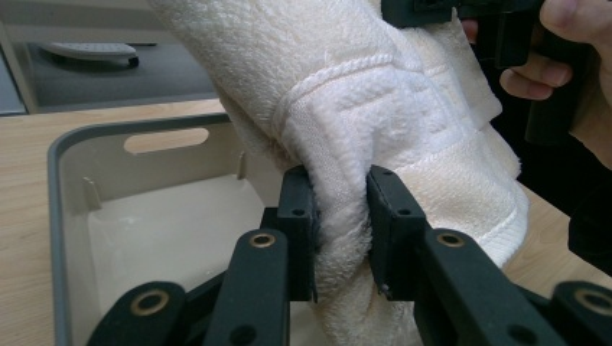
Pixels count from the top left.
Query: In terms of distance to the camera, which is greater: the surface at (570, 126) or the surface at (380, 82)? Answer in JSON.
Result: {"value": "surface at (570, 126)"}
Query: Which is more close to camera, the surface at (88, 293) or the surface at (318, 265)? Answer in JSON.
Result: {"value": "surface at (318, 265)"}
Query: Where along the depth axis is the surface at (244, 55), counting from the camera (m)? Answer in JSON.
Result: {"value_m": 0.092}
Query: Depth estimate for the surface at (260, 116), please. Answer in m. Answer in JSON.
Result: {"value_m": 0.100}
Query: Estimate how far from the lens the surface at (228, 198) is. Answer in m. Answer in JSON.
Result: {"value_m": 0.368}
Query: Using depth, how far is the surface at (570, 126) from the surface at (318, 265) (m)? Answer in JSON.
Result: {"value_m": 0.214}
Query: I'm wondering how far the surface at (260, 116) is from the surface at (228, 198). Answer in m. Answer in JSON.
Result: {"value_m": 0.282}
